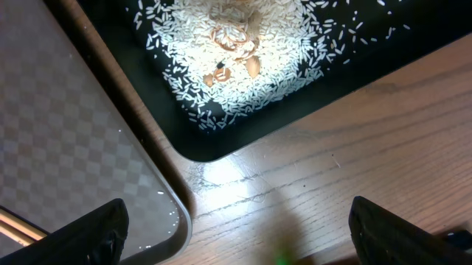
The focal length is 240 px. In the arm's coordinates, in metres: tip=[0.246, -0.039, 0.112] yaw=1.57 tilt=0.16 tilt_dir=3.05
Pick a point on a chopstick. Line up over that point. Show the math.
Chopstick: at (22, 225)
Going straight down, the gripper lands at: (232, 146)
Error right in the picture ≈ -0.215 m
Error up in the picture ≈ -0.099 m
Picture right, in the arm's axes = (cos(yaw), sin(yaw)) = (cos(1.57), sin(1.57)) = (0.001, 1.000)
Picture up, in the arm's axes = (-sin(yaw), cos(yaw)) = (-1.000, 0.001)
Move = error right × picture right + error up × picture up = -0.215 × (0.001, 1.000) + (-0.099) × (-1.000, 0.001) = (0.099, -0.215) m
New position = tip + move = (0.246, -0.039) + (0.099, -0.215) = (0.345, -0.254) m
Distance to move = √(0.099² + (-0.215)²) = 0.237 m
Lined up before the move (within 0.02 m)? 0.237 ≥ 0.02, so no
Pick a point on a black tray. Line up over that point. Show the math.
Black tray: at (436, 18)
Going straight down, the gripper lands at: (232, 146)
Error right in the picture ≈ 0.157 m
Error up in the picture ≈ 0.096 m
Picture right, in the arm's axes = (cos(yaw), sin(yaw)) = (cos(1.57), sin(1.57)) = (0.001, 1.000)
Picture up, in the arm's axes = (-sin(yaw), cos(yaw)) = (-1.000, 0.001)
Move = error right × picture right + error up × picture up = 0.157 × (0.001, 1.000) + 0.096 × (-1.000, 0.001) = (-0.096, 0.157) m
New position = tip + move = (0.246, -0.039) + (-0.096, 0.157) = (0.150, 0.118) m
Distance to move = √((-0.096)² + 0.157²) = 0.184 m
Lined up before the move (within 0.02 m)? 0.184 ≥ 0.02, so no
